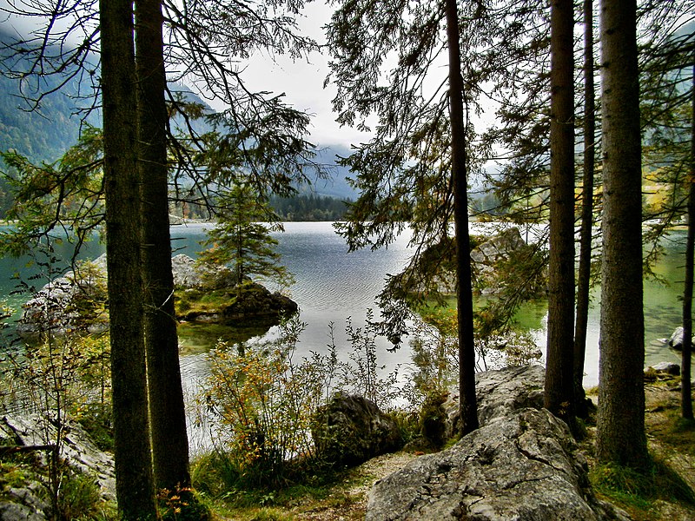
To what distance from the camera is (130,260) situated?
241 cm

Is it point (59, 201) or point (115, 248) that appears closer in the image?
point (115, 248)

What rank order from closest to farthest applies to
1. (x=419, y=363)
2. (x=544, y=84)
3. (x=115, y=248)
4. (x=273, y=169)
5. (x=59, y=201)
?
(x=115, y=248) < (x=59, y=201) < (x=273, y=169) < (x=544, y=84) < (x=419, y=363)

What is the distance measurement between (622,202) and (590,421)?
4.02m

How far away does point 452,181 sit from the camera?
15.5 feet

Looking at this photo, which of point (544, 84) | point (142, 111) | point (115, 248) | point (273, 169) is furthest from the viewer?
point (544, 84)

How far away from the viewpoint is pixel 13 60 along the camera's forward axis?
2.64 metres

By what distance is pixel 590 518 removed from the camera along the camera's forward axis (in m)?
1.82

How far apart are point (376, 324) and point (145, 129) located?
13.2 ft

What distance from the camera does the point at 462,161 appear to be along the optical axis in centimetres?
450

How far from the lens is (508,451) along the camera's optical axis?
2.38m

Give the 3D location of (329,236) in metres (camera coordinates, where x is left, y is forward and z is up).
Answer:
(3.60, 70.69, 4.84)

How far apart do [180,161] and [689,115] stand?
23.3 feet

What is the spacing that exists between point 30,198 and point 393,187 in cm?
429

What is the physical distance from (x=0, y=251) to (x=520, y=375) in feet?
23.5

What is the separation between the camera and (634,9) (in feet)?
10.3

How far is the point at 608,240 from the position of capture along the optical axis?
11.1ft

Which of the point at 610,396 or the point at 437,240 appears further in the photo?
the point at 437,240

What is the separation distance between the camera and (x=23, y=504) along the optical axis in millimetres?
2268

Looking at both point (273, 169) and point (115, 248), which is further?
point (273, 169)

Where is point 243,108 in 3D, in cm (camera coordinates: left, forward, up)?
(108, 364, 159)

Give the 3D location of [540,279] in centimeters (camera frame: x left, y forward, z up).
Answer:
(-328, 593, -32)

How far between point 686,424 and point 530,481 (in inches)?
208
